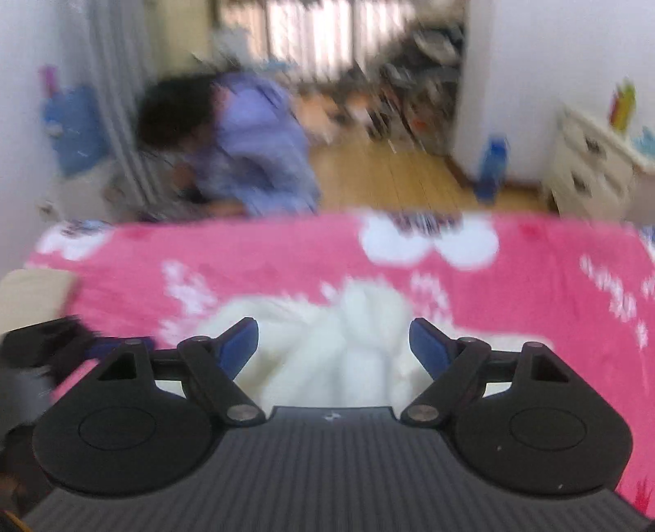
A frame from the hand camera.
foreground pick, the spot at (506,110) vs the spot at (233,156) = The spot at (233,156)
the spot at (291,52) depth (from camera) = 239.6 cm
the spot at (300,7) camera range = 208.6 cm
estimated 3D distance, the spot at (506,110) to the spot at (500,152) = 20.6 cm
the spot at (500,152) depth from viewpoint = 119.8 cm
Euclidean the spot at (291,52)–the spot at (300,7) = 47.6 cm
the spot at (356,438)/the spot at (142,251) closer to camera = The spot at (356,438)
